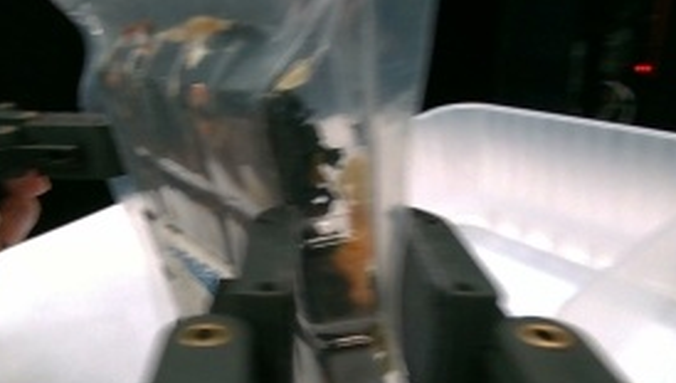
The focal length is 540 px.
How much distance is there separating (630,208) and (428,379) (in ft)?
0.957

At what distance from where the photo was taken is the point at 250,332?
69 millimetres

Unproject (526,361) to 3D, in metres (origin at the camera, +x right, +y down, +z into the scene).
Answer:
(0.022, 0.020, 0.064)

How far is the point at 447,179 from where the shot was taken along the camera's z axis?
16.09 inches

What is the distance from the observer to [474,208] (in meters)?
0.412

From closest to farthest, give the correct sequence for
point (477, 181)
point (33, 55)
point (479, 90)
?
point (477, 181) → point (33, 55) → point (479, 90)

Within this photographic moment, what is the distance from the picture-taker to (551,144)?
1.161 feet

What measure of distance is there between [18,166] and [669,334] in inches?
12.78

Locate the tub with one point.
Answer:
(640, 233)

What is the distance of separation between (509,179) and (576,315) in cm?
16.2

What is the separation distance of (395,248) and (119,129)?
0.147 m

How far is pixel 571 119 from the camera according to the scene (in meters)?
0.342

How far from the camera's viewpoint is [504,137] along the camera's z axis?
0.379 meters

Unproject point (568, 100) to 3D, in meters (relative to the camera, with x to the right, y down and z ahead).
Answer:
(0.718, -0.283, 1.762)

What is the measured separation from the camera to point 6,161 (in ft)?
0.648

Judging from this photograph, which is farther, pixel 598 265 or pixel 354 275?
pixel 598 265

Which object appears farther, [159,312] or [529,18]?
[529,18]

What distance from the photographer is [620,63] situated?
1.863 metres
